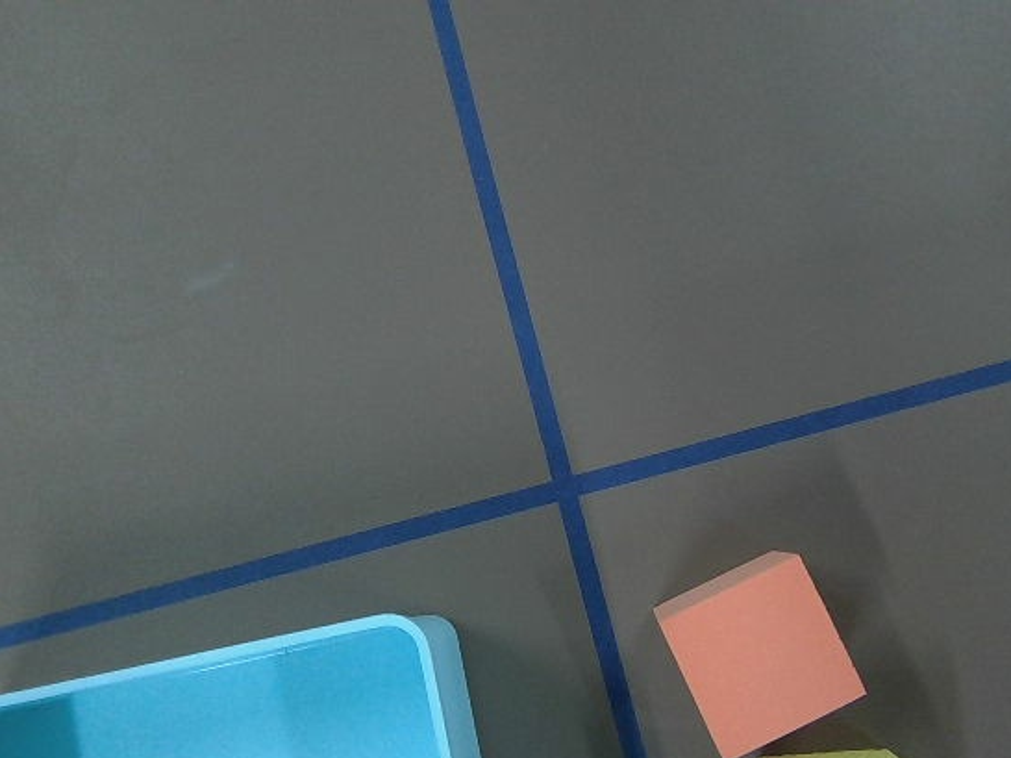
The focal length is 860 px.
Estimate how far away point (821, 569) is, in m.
0.403
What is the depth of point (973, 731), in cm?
39.5
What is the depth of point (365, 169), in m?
0.424
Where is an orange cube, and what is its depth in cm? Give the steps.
Position in the image: (760, 653)
Edges: (689, 686), (831, 617)
Size in the image = sqrt((831 - 689)^2 + (686 - 617)^2) = 158 px
Real size ≈ 6.3 cm
Depth = focal length * real size / size in the image = 860 * 6.3 / 158 = 34.3 cm
